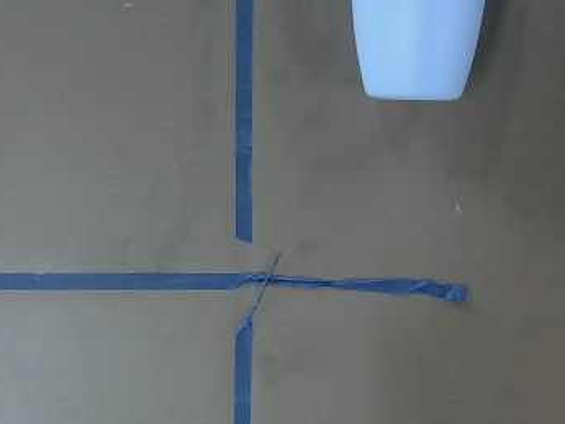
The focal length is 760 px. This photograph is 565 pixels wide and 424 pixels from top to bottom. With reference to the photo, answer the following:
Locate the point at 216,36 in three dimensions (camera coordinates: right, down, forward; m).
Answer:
(-0.037, -0.100, 0.446)

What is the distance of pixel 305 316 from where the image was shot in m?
0.455

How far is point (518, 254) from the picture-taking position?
0.454 m

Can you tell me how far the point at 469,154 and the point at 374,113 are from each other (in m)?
0.062

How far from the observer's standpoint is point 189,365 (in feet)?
1.493

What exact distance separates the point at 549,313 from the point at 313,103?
19.3 centimetres

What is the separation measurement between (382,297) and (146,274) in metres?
0.141

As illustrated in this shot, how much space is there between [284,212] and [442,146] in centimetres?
10.2

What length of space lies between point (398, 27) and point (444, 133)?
8.8 cm

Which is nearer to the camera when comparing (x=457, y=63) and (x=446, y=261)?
(x=457, y=63)

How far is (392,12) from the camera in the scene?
0.386m

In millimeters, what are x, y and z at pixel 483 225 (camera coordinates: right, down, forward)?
(122, 8, 453)

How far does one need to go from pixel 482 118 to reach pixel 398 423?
0.192m

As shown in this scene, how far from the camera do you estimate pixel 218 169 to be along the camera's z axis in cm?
45.0

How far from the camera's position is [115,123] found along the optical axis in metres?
0.448

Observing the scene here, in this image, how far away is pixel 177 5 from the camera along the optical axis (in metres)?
0.445

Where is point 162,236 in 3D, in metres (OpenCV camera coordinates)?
(-0.070, 0.015, 0.451)

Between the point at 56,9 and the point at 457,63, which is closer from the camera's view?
the point at 457,63

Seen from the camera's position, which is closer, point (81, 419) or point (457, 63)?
point (457, 63)

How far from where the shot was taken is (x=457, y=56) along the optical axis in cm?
39.3

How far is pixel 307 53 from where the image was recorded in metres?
0.447
